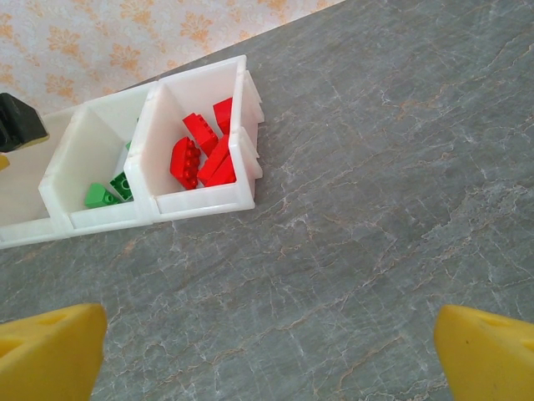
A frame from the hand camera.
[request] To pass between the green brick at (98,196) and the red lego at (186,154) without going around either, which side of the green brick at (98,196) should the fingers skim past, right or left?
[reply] right
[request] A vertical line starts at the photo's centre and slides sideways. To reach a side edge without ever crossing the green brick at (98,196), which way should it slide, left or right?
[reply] right
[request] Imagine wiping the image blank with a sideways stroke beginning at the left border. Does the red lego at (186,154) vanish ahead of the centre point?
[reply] yes
